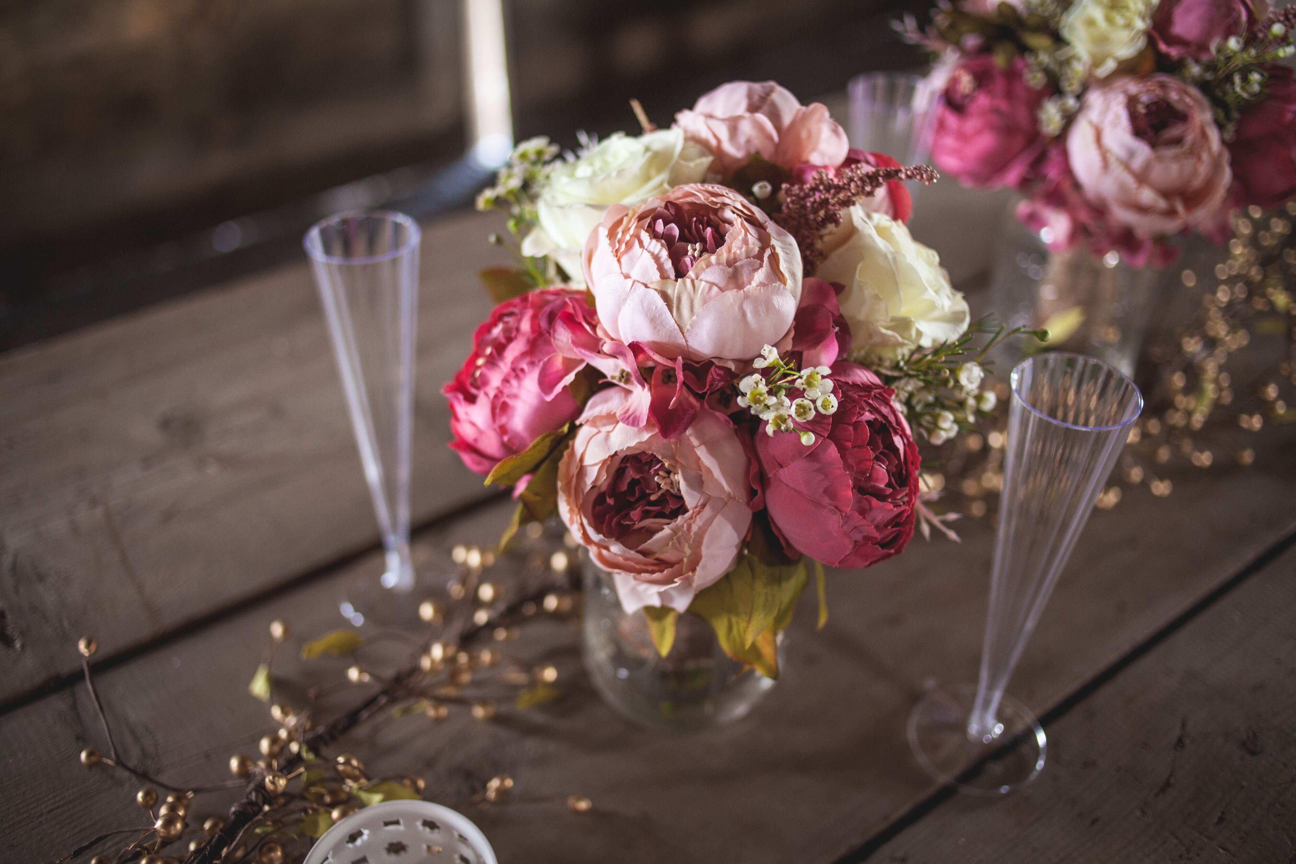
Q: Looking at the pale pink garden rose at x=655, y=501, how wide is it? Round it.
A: roughly 0.08m
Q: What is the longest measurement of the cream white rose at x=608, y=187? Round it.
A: roughly 0.08m
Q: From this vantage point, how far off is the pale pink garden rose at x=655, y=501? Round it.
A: roughly 0.47m
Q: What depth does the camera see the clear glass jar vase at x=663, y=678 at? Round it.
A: roughly 0.58m
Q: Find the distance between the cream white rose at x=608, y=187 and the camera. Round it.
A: roughly 0.49m
